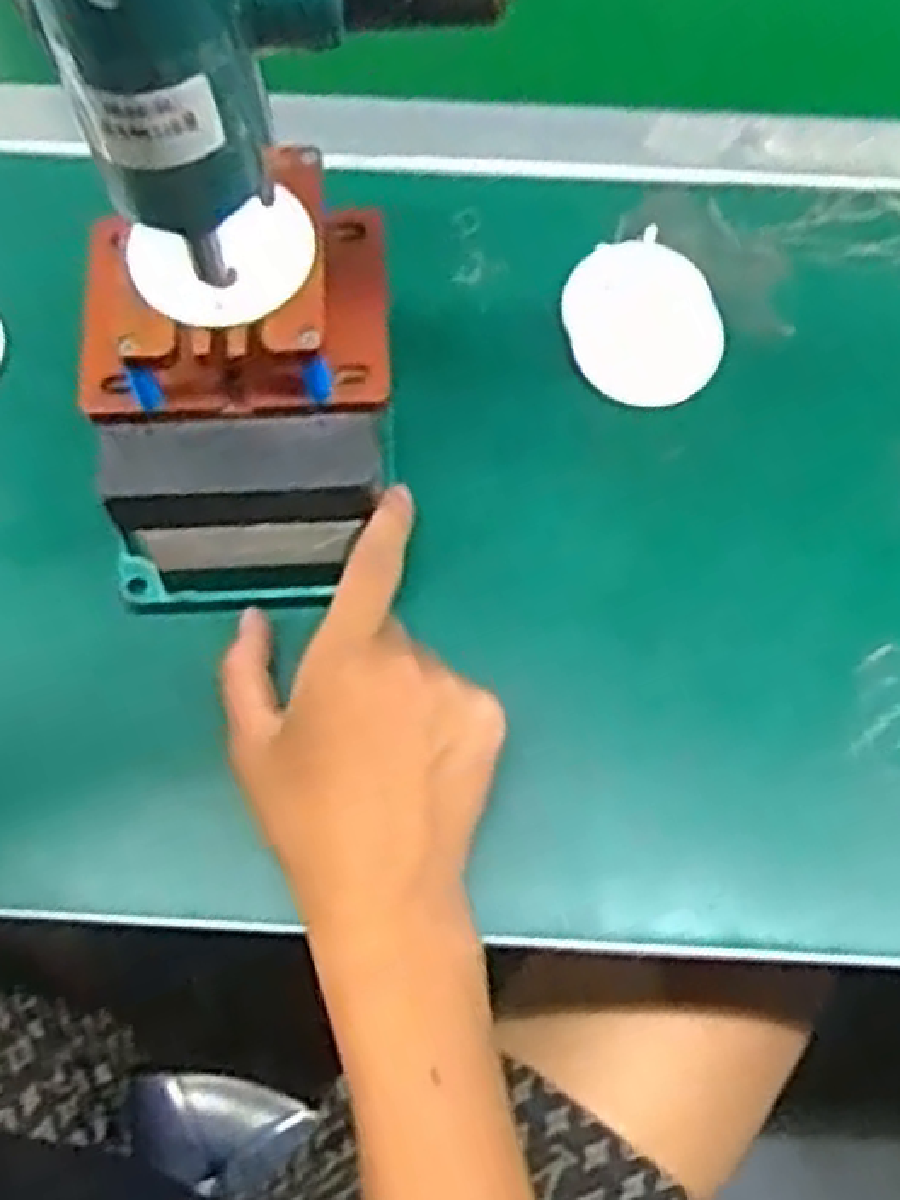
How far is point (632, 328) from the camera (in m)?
0.54
